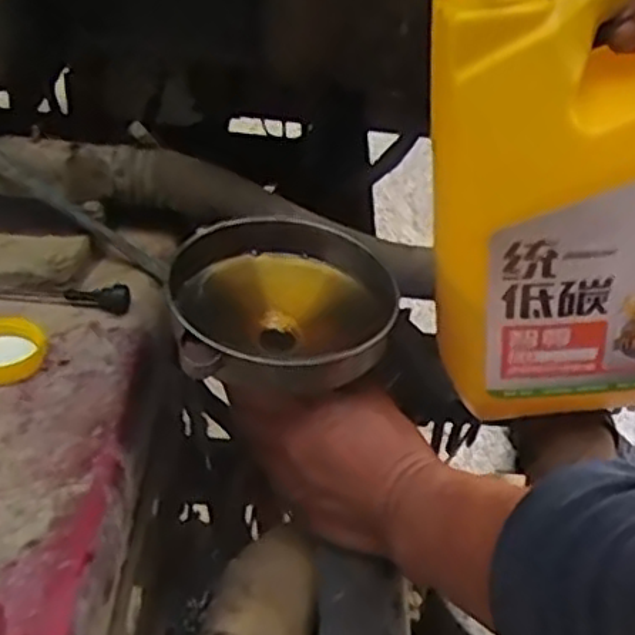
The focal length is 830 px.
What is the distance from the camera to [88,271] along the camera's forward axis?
57.1cm

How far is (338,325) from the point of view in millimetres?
490

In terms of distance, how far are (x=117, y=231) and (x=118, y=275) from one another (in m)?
0.044

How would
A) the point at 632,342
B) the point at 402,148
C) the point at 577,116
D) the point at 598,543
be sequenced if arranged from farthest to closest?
the point at 402,148 → the point at 632,342 → the point at 577,116 → the point at 598,543

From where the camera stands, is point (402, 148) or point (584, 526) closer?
point (584, 526)

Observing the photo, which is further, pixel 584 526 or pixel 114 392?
pixel 114 392

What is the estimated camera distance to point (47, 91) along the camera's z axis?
113.9 cm

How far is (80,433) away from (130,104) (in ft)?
2.827

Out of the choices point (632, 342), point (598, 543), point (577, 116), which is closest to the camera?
point (598, 543)

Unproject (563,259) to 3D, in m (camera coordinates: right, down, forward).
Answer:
(0.134, -0.031, 0.451)

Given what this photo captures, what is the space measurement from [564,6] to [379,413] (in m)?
0.242

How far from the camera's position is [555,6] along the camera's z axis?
0.398m

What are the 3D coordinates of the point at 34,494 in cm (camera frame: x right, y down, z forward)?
(-14.6, 9.1, 43.0)

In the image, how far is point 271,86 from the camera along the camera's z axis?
48.78 inches

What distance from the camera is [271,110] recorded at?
4.128 ft

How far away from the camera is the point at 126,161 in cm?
58.9

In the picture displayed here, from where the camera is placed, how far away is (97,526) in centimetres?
42.5

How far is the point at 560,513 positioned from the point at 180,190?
364mm

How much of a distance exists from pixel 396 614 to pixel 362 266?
209mm

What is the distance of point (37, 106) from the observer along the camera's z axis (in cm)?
114.5

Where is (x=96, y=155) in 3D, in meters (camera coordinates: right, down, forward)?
(-0.156, -0.114, 0.587)

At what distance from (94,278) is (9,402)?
0.403ft

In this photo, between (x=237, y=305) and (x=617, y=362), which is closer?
(x=617, y=362)
